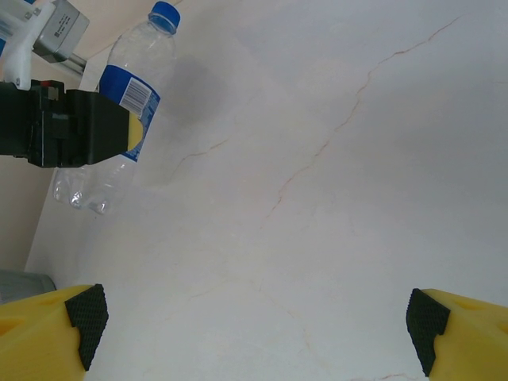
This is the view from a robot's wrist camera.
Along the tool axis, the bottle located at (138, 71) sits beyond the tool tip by 0.263 meters.
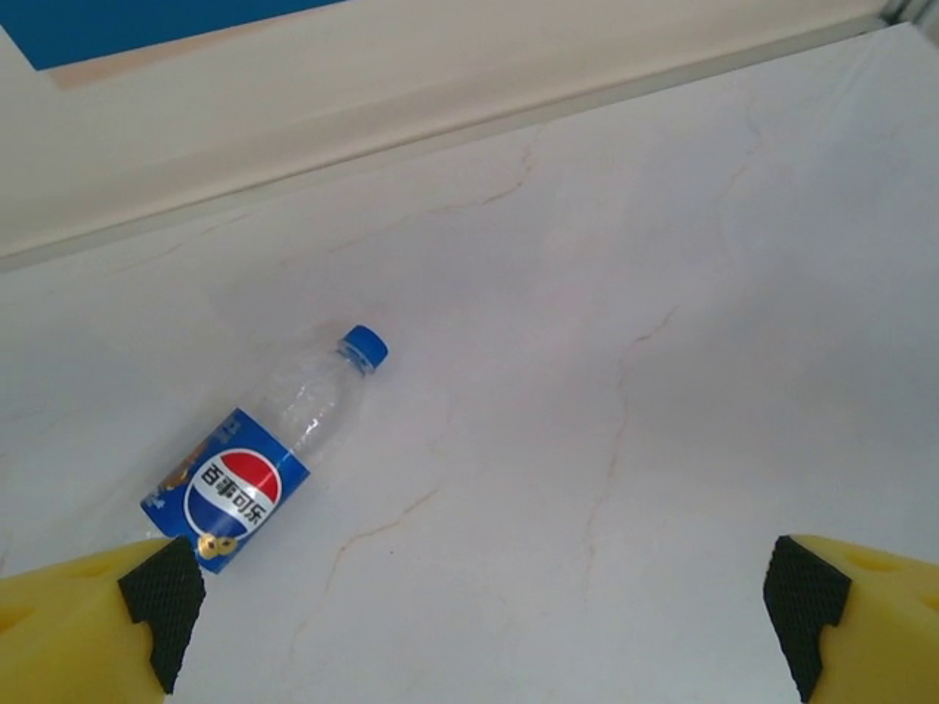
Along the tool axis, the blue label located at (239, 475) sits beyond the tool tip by 0.195 meters.
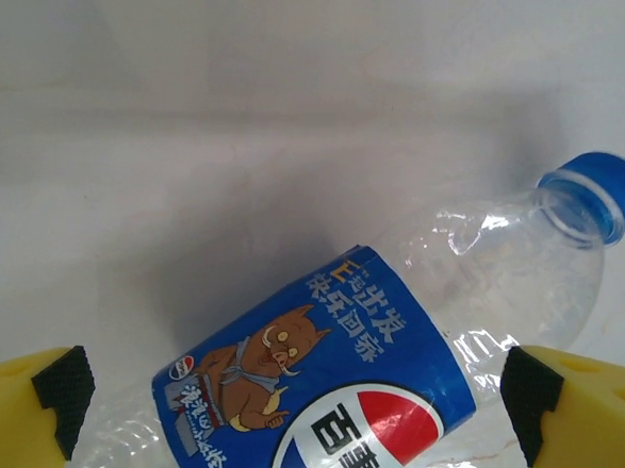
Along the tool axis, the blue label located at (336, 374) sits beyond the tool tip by 0.011 meters.
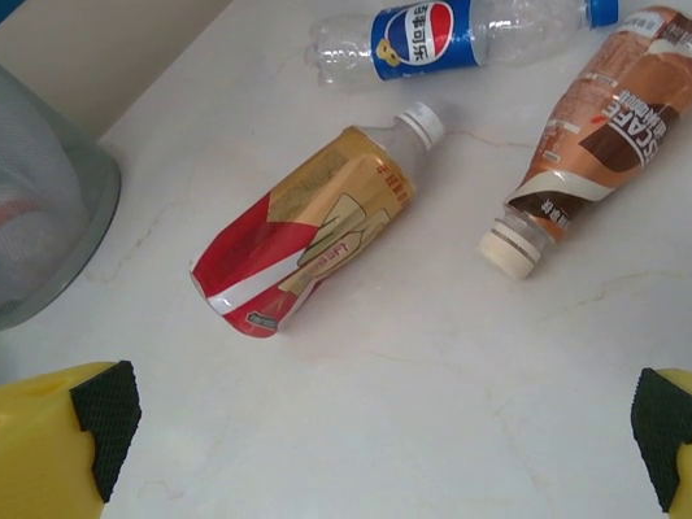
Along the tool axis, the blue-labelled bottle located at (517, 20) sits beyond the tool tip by 0.302 meters.
